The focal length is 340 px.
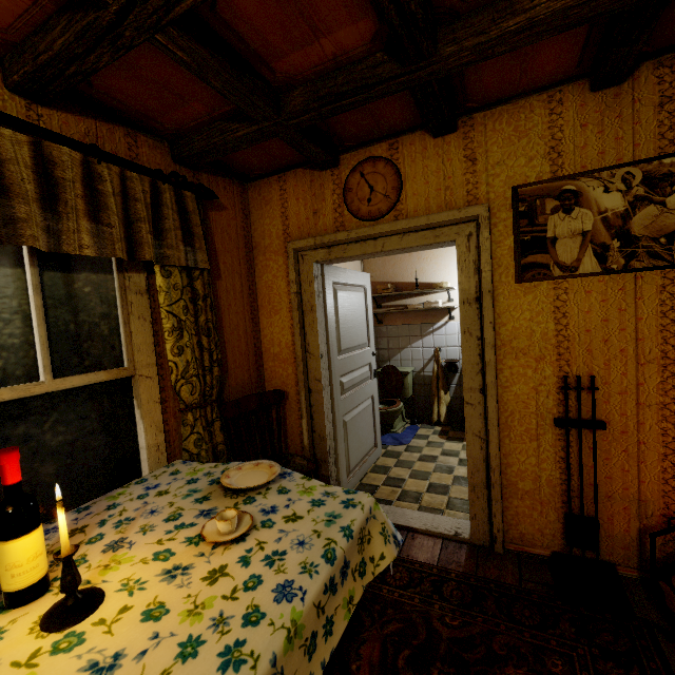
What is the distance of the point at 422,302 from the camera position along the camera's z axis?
16.5 feet

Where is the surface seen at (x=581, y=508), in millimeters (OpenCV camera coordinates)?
(1472, 1033, 2035)

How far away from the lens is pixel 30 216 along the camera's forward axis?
1.38 meters

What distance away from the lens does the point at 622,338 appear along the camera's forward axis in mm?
1925

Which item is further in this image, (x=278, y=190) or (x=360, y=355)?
(x=360, y=355)

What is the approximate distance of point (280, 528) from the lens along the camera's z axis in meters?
1.30

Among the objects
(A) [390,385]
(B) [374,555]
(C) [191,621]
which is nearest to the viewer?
(C) [191,621]

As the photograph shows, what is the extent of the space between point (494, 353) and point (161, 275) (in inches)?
83.5

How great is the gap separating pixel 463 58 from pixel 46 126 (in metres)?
2.01

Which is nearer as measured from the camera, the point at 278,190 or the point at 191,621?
the point at 191,621

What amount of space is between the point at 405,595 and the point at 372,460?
1.71m

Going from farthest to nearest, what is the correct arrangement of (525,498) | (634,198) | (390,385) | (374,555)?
(390,385), (525,498), (634,198), (374,555)

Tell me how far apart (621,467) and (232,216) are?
319cm

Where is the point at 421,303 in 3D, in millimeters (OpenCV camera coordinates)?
(1206, -493, 4855)

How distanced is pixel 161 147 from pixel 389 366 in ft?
12.3

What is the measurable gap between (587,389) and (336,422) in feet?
5.97

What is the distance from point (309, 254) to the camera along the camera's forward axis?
2.74m

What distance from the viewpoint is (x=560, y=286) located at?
2.03 metres

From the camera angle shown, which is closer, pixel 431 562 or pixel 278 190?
pixel 431 562

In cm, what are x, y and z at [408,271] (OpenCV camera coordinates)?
(107, -99, 506)

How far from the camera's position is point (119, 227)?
1.74m

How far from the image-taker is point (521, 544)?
226cm

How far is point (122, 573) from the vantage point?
113cm
